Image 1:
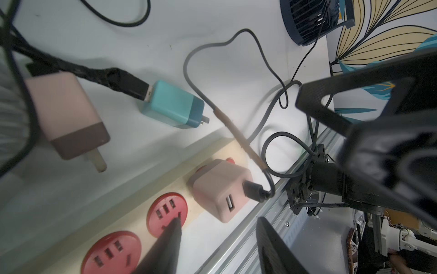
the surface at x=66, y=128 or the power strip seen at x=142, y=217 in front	surface at x=66, y=128
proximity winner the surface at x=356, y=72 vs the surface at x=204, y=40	surface at x=356, y=72
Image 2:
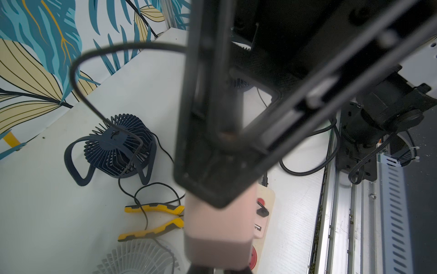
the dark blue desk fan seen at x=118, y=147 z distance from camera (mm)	285
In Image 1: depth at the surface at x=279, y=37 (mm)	300
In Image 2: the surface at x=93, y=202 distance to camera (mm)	322
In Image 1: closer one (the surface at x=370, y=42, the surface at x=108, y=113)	surface at x=108, y=113
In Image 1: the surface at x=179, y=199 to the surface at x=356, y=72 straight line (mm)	159
